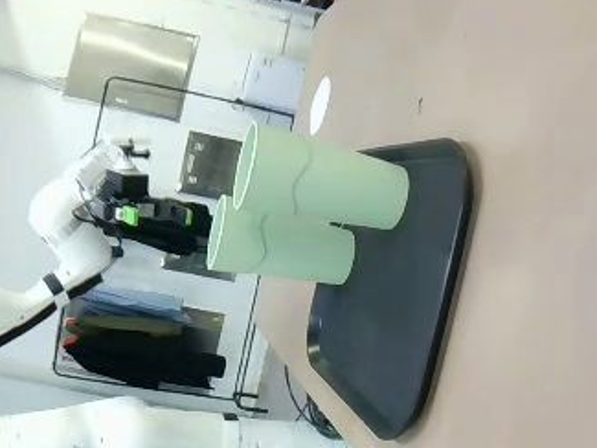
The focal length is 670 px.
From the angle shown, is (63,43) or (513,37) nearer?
(513,37)

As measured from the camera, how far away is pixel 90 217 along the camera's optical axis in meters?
1.077

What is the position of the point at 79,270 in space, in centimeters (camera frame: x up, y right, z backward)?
(-8.0, -39.0, -114.8)

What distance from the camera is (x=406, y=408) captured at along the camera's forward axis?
1.740 ft

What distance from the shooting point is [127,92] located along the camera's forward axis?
428.4cm

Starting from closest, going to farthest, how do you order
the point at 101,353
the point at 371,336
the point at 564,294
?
1. the point at 564,294
2. the point at 371,336
3. the point at 101,353

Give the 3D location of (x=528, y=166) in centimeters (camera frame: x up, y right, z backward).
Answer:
(4.3, 16.1, -45.2)

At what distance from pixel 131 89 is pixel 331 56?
3.481m

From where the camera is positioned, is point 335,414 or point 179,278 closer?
point 335,414

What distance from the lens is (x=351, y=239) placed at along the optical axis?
0.761m

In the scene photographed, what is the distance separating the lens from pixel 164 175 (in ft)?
14.147

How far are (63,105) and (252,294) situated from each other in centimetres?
179.5

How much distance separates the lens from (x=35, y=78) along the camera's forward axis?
164.13 inches

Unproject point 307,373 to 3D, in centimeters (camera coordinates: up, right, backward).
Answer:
(-18.7, 1.2, -82.3)

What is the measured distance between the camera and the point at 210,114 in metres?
4.378

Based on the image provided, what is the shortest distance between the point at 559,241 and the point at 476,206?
0.119 m

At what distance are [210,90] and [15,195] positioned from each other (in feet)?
4.814

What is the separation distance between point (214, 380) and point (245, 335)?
375mm

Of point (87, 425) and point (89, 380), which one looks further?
point (89, 380)

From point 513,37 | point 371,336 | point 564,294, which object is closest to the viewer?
point 564,294

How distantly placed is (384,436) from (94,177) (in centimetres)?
70.2

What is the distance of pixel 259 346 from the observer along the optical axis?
444.2 centimetres

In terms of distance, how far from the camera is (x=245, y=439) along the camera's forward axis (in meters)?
1.027
